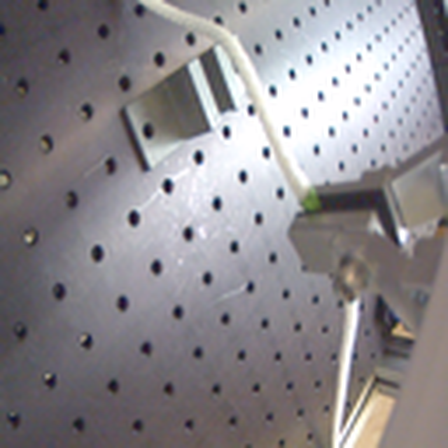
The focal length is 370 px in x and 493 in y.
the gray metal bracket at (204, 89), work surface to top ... 29 millimetres
